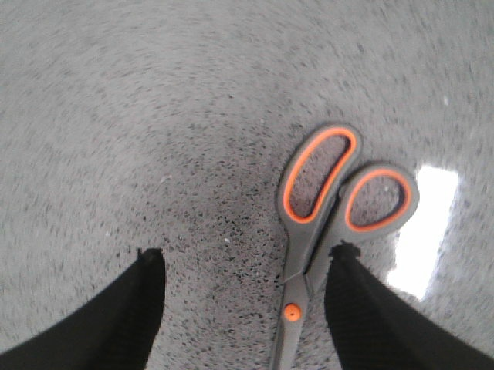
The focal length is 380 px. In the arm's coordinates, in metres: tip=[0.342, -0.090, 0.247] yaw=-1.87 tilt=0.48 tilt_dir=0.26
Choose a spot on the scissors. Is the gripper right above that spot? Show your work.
Scissors: pixel (318, 231)
Spot straight below the gripper: (294, 233)
Gap right in the picture ≈ 0.014 m
Gap up in the picture ≈ 0.002 m
Picture right, in the arm's axes = (cos(yaw), sin(yaw)) = (cos(-1.87), sin(-1.87)) = (-0.295, -0.956)
Picture up, in the arm's axes = (-sin(yaw), cos(yaw)) = (0.956, -0.295)
Move = gap right * picture right + gap up * picture up = 0.014 * (-0.295, -0.956) + 0.002 * (0.956, -0.295) = (-0.002, -0.014) m
Goal = tip + move = (0.342, -0.090) + (-0.002, -0.014) = (0.340, -0.104) m
Distance to move = sqrt((-0.002)^2 + (-0.014)^2) = 0.014 m
Lined up (within 0.02 m)? 0.014 < 0.02, so yes
